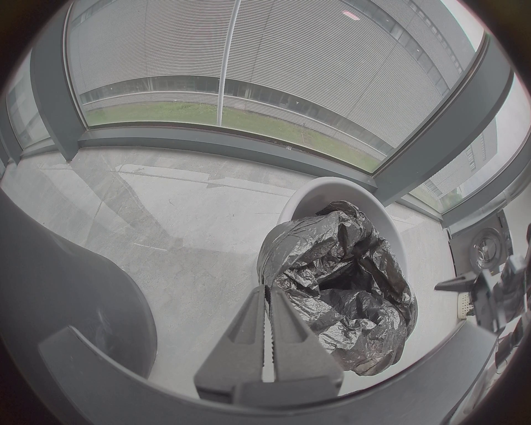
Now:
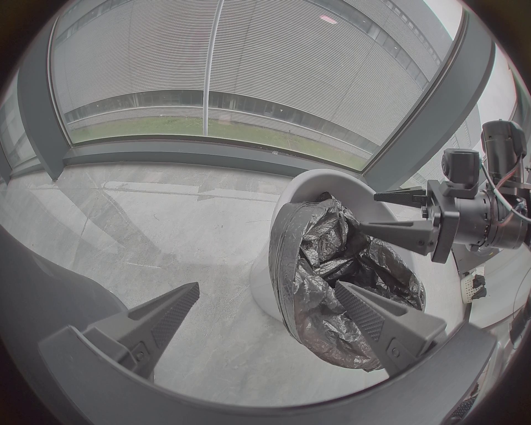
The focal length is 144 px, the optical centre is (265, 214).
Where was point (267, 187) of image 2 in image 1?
[278, 181]
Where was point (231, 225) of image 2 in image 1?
[242, 215]
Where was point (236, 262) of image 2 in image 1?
[244, 250]
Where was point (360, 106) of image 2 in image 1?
[376, 109]
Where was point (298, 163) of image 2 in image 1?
[310, 159]
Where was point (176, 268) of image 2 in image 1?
[188, 251]
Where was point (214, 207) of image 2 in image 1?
[226, 196]
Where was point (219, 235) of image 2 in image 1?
[230, 223]
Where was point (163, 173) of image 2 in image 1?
[179, 161]
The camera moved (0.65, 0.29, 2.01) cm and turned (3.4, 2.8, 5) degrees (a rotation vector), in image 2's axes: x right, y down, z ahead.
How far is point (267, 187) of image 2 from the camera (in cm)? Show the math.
Match in image 1: (278, 181)
Lens distortion: small
With the camera's turn undone = (278, 181) rotated by (-3.4, -2.8, -5) degrees = (268, 189)
Disparity in y = 189 − 187 = 2 px, too small to triangulate
Estimated depth ≈ 46.5 cm
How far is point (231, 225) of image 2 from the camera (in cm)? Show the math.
Match in image 1: (242, 215)
Lens distortion: small
With the camera's turn undone = (242, 215) rotated by (-3.4, -2.8, -5) degrees = (235, 226)
Disparity in x = 235 − 231 = 4 px, too small to triangulate
Estimated depth ≈ 36.4 cm
